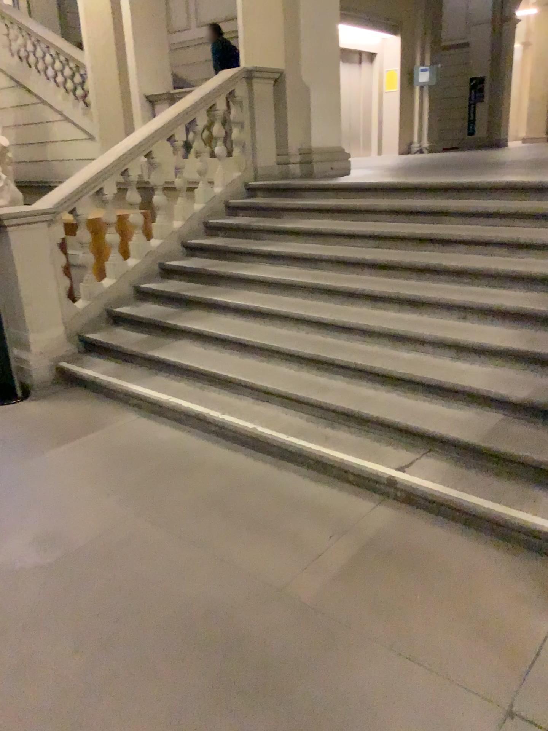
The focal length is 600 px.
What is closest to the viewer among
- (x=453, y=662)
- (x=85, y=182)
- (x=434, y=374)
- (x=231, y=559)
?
(x=453, y=662)

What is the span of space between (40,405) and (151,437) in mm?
1102

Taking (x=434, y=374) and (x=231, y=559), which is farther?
(x=434, y=374)

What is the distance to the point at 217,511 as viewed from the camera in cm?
291

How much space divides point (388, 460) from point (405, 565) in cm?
69

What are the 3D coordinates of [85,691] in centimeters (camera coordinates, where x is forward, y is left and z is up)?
(196, 61, -108)

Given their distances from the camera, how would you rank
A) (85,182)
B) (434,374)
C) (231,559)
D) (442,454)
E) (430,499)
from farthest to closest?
(85,182) → (434,374) → (442,454) → (430,499) → (231,559)

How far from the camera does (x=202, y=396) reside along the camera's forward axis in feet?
12.8

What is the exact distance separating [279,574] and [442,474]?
0.95 m

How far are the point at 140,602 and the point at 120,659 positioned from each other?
0.90 ft

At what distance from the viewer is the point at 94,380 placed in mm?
4422

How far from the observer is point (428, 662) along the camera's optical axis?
2.01 m

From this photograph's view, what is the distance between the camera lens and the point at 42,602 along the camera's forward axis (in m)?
2.36

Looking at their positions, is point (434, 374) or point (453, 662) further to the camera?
point (434, 374)

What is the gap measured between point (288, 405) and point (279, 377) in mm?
194

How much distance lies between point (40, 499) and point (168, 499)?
666mm

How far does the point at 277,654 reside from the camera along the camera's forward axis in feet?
6.78

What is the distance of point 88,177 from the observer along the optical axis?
16.0ft

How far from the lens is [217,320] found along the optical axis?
14.5 feet

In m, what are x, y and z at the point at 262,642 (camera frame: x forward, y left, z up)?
(2.12, 0.04, -1.00)

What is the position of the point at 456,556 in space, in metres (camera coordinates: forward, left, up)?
(2.51, -0.76, -0.83)

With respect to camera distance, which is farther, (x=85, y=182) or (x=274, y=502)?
(x=85, y=182)

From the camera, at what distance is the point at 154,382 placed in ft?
13.6
